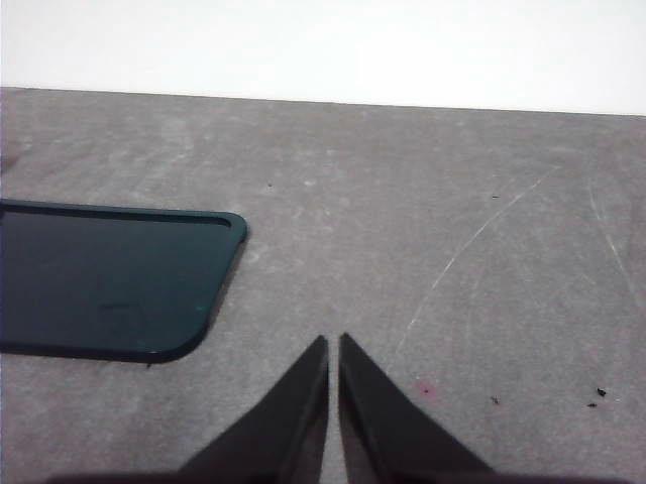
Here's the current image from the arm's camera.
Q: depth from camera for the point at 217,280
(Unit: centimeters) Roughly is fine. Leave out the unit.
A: 32
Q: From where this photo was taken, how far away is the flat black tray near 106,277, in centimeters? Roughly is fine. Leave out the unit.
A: 32
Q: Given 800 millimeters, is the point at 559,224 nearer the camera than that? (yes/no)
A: Yes
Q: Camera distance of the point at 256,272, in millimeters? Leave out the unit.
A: 341
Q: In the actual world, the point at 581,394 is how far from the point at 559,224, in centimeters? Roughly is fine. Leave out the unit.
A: 20
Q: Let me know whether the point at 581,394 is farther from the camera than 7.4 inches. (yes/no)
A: Yes
